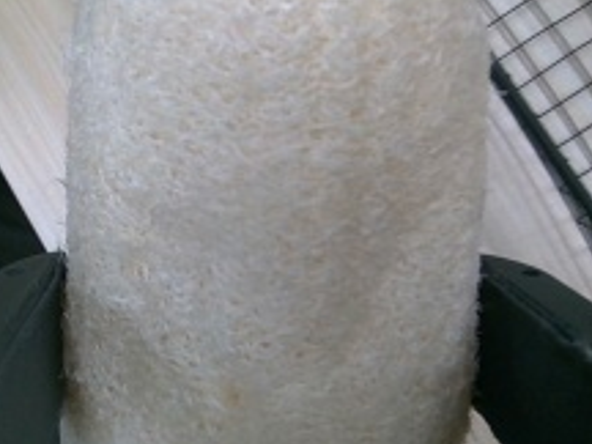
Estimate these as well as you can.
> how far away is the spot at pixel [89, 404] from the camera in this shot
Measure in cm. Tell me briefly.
The depth of the spot at pixel [89, 404] is 7.9 centimetres.
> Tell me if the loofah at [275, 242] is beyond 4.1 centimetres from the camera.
Yes
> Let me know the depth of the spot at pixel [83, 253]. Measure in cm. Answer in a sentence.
Looking through the camera, the spot at pixel [83, 253] is about 7.6 centimetres away.
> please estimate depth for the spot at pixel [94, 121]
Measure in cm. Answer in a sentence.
The distance between the lens and the spot at pixel [94, 121] is 7.2 centimetres.
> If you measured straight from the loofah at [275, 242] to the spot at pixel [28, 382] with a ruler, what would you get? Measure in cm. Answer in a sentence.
The vector from the loofah at [275, 242] to the spot at pixel [28, 382] has a length of 3.6 centimetres.
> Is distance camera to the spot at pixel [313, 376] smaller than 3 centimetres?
No
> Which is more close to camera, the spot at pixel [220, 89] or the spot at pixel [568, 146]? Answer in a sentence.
Looking at the spot at pixel [220, 89] and the spot at pixel [568, 146], the camera sits closer to the spot at pixel [220, 89].
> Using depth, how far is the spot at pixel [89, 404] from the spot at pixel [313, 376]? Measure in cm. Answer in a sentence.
The vector from the spot at pixel [89, 404] to the spot at pixel [313, 376] has a length of 3.2 centimetres.
